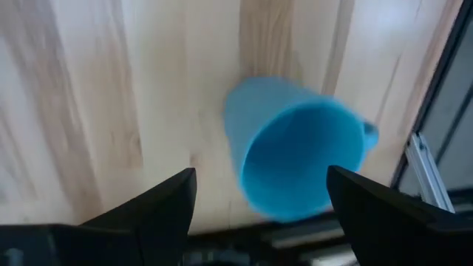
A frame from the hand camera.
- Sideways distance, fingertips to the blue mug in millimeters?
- Right by 42 millimetres
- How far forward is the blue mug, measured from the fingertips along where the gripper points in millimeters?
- Approximately 109 millimetres
